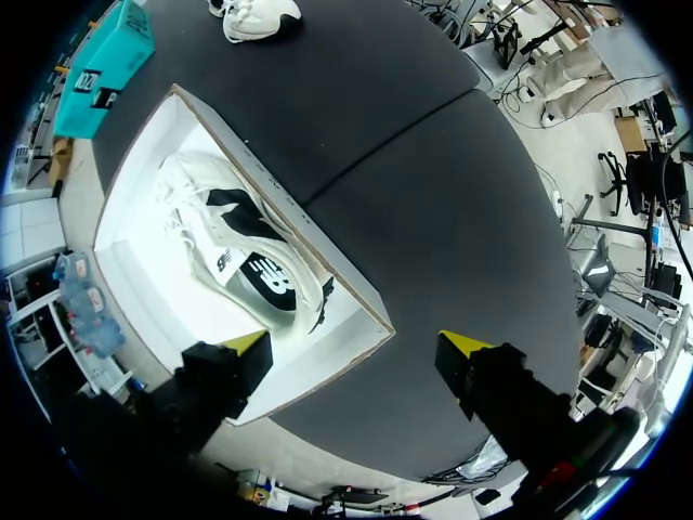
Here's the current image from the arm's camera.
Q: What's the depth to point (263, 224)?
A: 0.225 meters
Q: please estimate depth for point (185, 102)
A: 0.153 meters
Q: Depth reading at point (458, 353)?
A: 0.081 meters
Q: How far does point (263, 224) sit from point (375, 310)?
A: 0.142 meters
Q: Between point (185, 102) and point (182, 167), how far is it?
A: 0.082 meters
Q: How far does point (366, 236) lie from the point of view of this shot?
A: 0.293 meters
